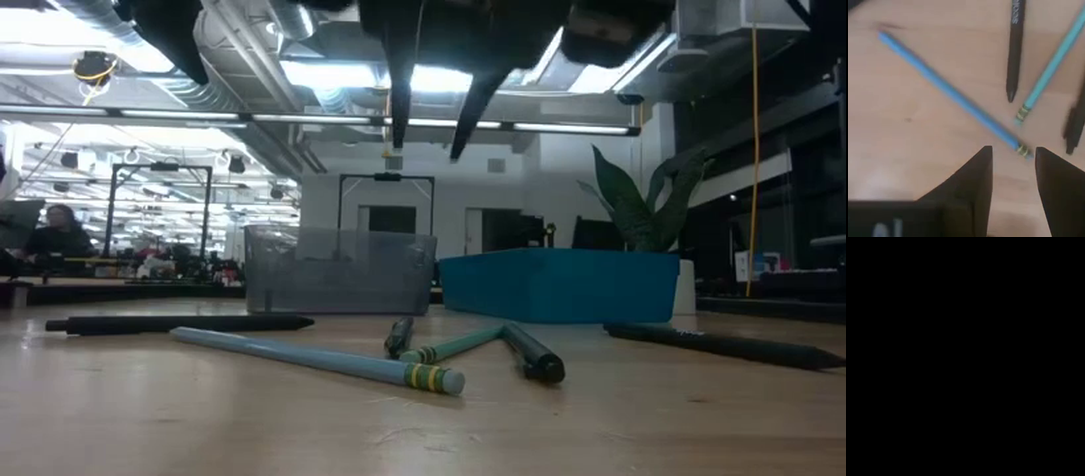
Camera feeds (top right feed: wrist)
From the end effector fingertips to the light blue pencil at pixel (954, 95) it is 108 mm.
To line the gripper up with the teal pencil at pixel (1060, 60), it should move 40 mm right and 38 mm up.
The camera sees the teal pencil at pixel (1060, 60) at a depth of 169 mm.
